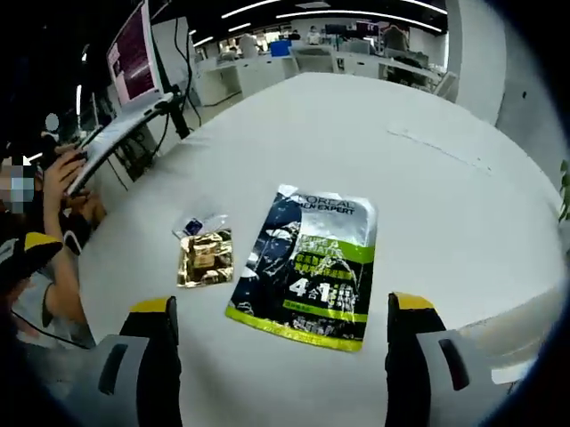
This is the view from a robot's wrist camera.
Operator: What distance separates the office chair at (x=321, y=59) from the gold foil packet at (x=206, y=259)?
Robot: 189.5 centimeters
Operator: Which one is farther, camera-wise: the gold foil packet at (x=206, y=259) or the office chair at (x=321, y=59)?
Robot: the office chair
